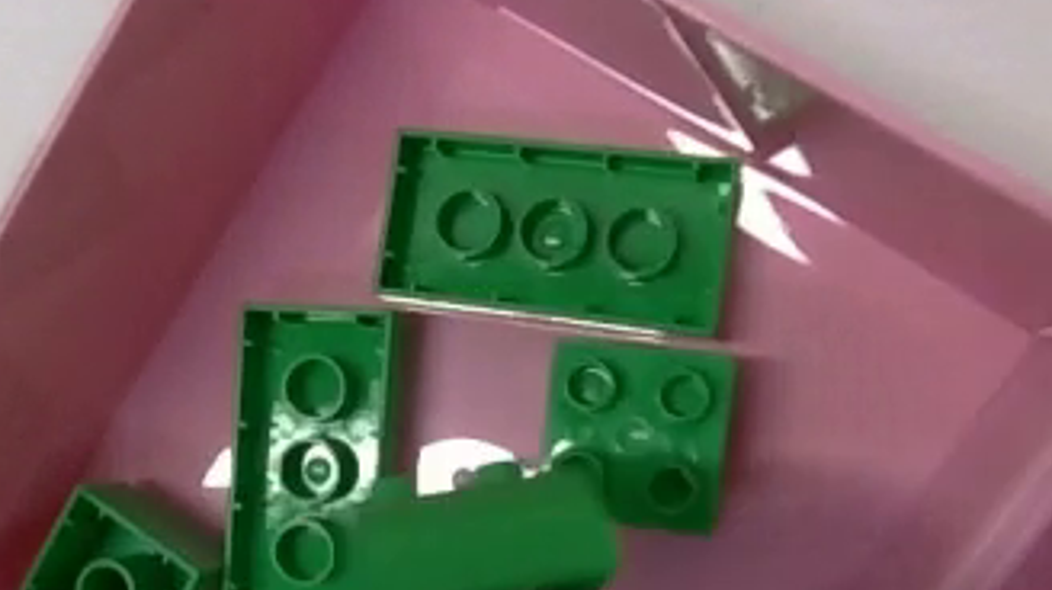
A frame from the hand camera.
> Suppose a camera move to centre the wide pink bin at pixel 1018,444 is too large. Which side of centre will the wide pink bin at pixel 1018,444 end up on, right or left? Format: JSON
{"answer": "left"}
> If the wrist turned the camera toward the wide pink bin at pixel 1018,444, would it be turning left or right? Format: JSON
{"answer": "right"}
